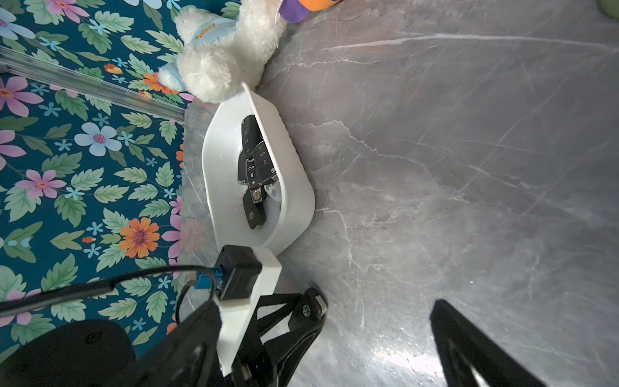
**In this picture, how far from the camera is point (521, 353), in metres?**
Approx. 0.147 m.

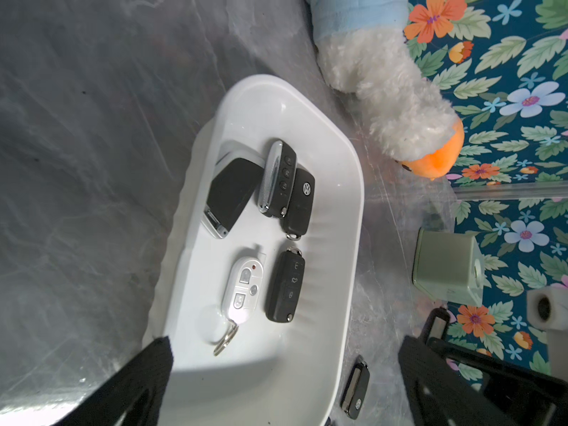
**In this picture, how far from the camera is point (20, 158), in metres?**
Approx. 0.127 m.

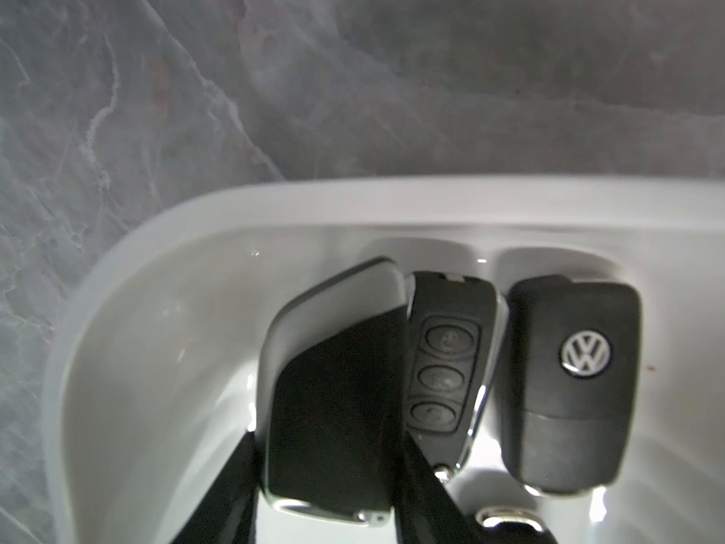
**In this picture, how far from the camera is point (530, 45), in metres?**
Approx. 0.100 m.

